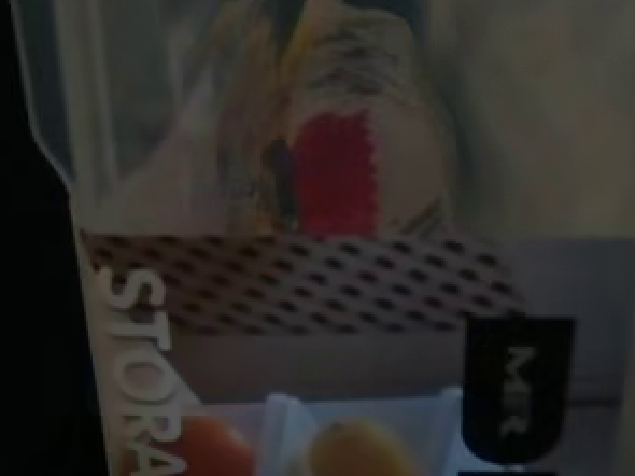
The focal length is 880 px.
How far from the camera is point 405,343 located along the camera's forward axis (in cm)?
6.1

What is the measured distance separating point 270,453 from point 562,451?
0.02m

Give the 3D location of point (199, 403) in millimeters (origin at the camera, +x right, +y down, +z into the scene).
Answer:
(-9, 12, 63)

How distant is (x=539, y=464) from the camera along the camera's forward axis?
6.3 centimetres

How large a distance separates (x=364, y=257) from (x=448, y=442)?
1.5 centimetres

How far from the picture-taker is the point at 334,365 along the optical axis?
0.06 m

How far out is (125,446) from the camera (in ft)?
0.21

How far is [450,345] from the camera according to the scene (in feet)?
0.20

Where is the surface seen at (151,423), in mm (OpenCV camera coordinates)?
(-12, 14, 64)

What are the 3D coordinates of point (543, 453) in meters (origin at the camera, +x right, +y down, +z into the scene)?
(0.016, 0.015, 0.062)

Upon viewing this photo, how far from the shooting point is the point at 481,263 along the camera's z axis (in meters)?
0.06

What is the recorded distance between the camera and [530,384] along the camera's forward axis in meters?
0.06

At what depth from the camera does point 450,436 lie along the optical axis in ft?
0.20

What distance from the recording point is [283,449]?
0.208 ft
